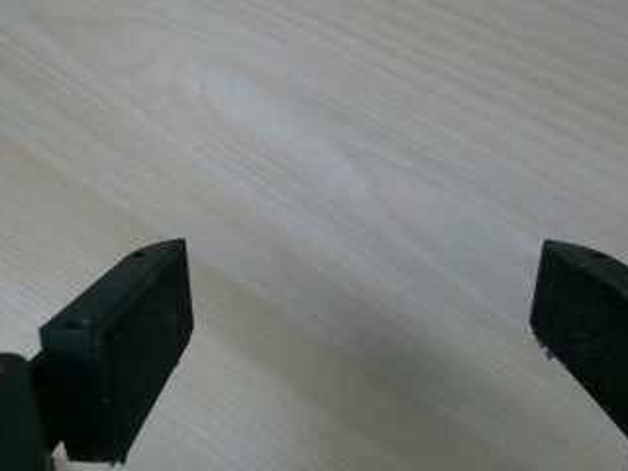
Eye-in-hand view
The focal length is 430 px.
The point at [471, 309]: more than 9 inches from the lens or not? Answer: Nope.
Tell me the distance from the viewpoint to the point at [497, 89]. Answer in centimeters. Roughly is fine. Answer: Maybe 18 centimeters.
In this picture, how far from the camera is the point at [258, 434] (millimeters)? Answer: It's about 148 millimeters away.
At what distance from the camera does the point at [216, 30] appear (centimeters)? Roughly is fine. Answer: 20 centimeters.
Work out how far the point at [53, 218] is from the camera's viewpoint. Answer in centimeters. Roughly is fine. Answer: Around 17 centimeters.
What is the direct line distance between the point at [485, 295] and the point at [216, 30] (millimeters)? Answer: Roughly 163 millimeters in a straight line.
